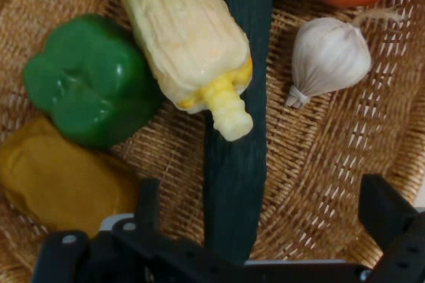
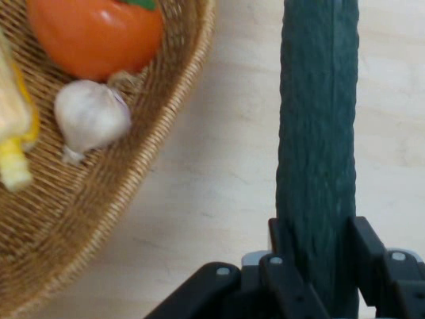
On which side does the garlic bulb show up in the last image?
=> left
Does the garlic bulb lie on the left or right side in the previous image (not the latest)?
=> right
